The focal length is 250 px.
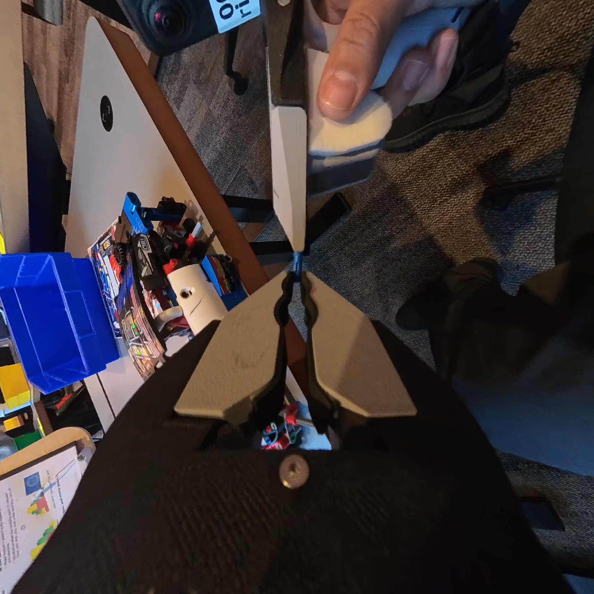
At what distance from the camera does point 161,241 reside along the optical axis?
219 mm

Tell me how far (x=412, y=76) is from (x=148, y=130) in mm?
239

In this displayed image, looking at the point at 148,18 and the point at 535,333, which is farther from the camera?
the point at 535,333

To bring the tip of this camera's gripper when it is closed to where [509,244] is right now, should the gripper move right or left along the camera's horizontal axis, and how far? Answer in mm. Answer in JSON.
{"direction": "right", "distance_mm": 525}

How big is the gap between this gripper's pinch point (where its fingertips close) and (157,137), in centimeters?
20.9

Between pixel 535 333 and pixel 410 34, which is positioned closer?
pixel 410 34

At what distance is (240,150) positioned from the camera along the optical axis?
1058 millimetres

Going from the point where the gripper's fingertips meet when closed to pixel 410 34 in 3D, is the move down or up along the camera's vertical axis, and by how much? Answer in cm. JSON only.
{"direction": "up", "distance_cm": 12.0}

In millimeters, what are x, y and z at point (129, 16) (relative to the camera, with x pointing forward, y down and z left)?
(136, -153, 92)

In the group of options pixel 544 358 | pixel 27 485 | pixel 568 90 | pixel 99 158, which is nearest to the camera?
pixel 544 358

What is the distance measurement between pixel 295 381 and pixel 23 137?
473 mm

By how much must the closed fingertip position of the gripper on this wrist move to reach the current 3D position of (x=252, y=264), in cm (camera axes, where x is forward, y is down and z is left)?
(7.5, -1.4, 4.0)

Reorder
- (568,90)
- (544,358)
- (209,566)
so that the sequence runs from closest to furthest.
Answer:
(209,566), (544,358), (568,90)

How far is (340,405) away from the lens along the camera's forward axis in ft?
0.218

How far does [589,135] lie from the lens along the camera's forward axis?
0.242 metres

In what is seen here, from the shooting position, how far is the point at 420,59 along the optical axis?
12.9 centimetres

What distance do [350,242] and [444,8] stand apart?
742mm

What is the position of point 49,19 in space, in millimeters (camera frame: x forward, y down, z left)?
(304, -338, 302)

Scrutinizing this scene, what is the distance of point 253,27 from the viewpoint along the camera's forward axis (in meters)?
0.897

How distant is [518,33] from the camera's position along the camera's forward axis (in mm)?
539

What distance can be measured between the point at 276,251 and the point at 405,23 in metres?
0.746

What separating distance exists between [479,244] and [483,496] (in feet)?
2.508

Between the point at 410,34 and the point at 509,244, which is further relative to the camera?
the point at 509,244

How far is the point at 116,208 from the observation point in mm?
328

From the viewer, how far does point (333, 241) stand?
0.899 meters

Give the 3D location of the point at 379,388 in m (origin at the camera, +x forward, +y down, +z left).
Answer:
(0.070, 0.026, -0.023)

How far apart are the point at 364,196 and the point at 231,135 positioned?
2.217 feet
